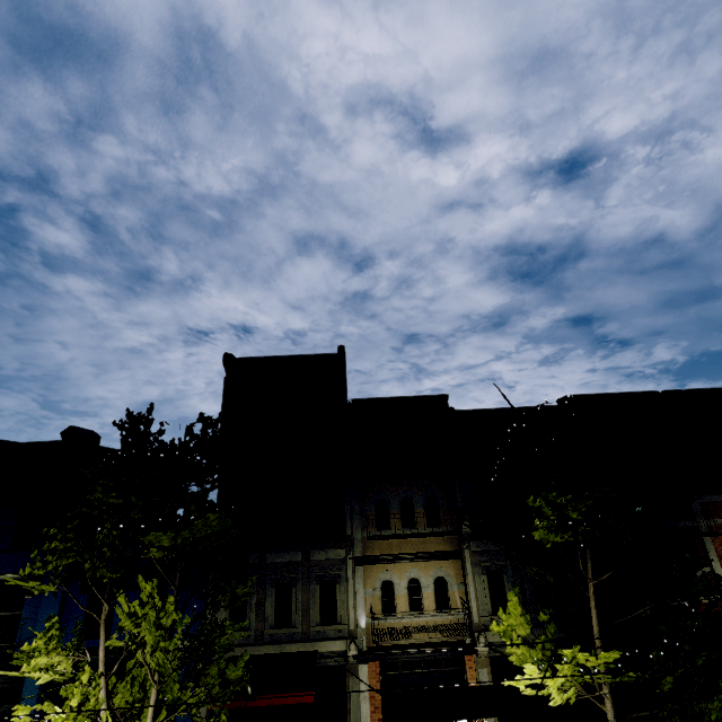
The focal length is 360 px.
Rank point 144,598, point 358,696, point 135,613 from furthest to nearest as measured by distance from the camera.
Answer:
1. point 358,696
2. point 144,598
3. point 135,613

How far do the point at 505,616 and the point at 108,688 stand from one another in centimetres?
1075

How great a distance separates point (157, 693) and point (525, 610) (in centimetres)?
1027

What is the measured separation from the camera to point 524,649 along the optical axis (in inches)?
393

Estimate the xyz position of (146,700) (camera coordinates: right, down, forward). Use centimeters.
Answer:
(-594, 937, 998)

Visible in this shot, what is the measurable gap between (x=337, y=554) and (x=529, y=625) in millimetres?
6509

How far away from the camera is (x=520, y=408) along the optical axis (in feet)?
49.4

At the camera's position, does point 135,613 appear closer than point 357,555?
Yes

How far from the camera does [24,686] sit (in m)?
11.7

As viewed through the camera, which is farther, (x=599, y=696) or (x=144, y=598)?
(x=599, y=696)

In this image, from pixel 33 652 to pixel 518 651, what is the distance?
11.8 meters

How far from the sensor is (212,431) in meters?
13.9

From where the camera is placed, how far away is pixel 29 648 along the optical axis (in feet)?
25.7

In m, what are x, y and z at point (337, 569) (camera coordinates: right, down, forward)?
(-0.86, 7.73, 13.40)

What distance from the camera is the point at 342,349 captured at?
50.9 feet

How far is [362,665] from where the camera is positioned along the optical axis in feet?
39.5

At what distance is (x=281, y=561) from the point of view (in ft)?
43.8

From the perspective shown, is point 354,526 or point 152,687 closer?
point 152,687

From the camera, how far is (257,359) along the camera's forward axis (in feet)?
51.6

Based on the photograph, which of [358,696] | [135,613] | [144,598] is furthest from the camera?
[358,696]

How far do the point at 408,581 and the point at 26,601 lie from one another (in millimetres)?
13655

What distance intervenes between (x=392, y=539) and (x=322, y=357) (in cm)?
784

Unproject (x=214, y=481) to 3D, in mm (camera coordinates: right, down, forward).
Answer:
(-4085, 3359, 10094)
